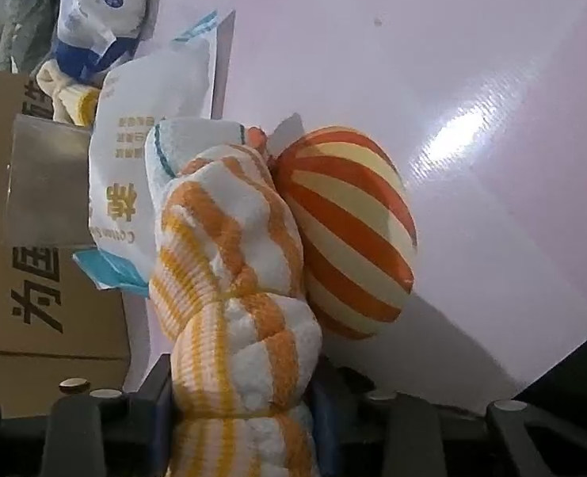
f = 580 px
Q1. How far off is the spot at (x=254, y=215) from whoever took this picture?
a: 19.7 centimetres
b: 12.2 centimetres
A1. b

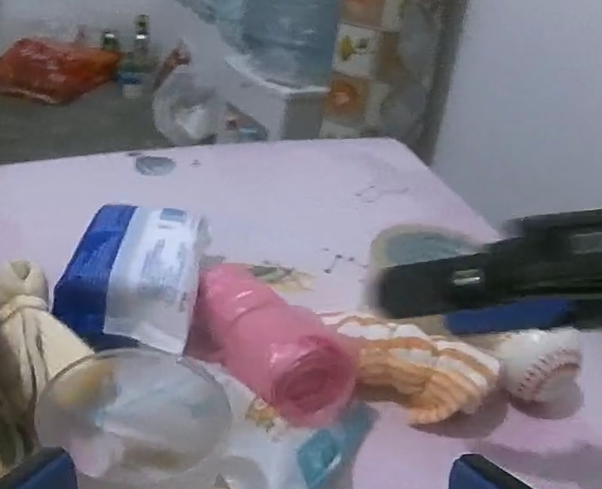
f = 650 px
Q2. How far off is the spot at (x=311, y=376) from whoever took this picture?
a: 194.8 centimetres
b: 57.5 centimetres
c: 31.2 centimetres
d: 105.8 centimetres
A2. c

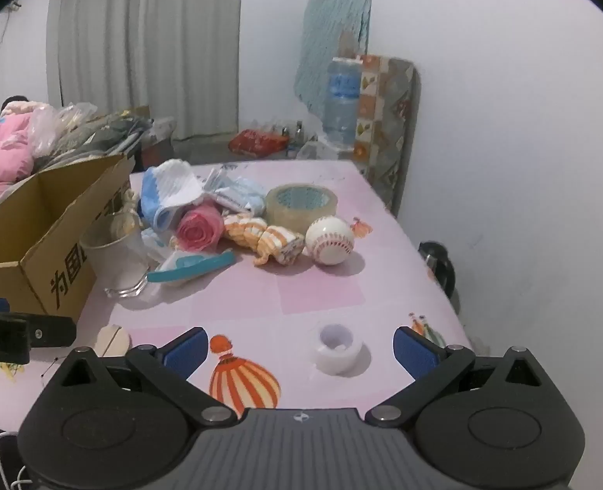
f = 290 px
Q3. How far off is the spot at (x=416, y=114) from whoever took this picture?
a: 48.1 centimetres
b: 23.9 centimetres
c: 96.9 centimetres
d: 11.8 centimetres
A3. c

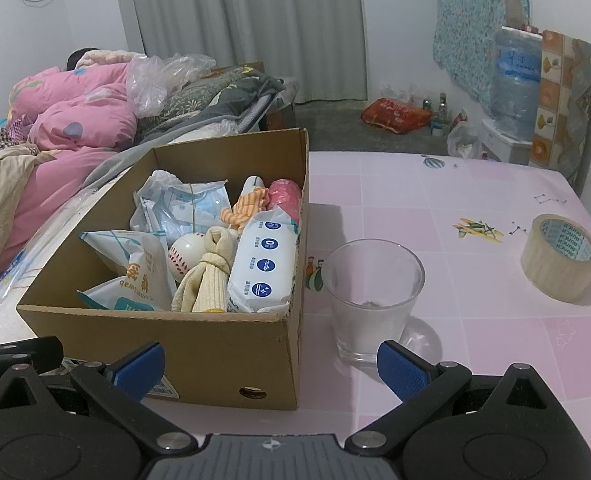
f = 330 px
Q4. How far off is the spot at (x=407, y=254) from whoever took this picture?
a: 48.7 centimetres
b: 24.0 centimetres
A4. b

